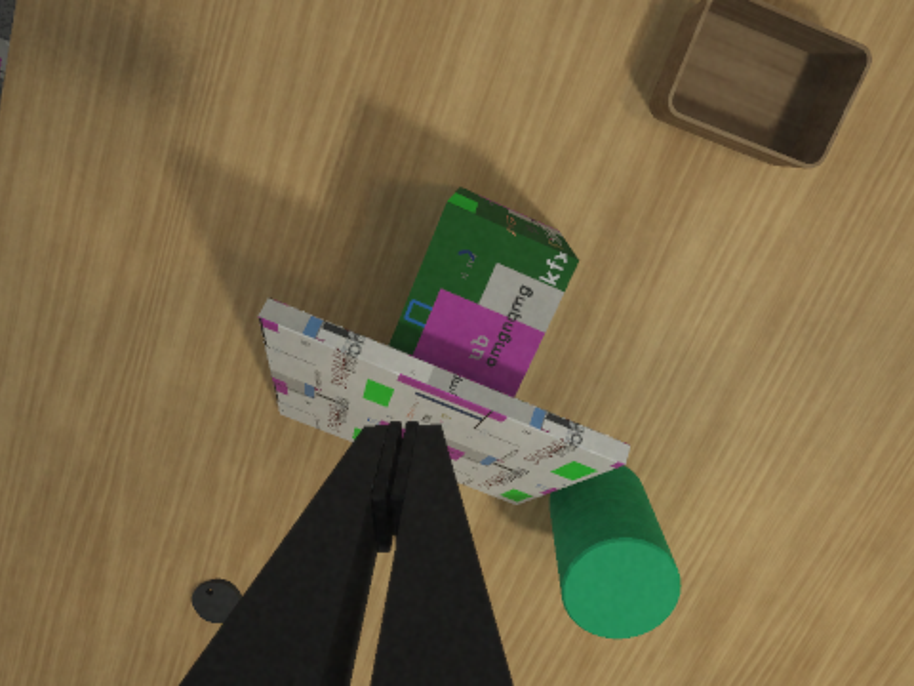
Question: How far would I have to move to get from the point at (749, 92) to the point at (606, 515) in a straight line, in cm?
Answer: 18.2

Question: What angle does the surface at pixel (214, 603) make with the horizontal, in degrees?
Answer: 1

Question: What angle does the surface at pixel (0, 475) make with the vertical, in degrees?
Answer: 90

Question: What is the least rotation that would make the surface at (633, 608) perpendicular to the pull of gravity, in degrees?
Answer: 0

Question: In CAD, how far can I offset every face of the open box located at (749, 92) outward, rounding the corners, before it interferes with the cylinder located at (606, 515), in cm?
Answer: 15.0

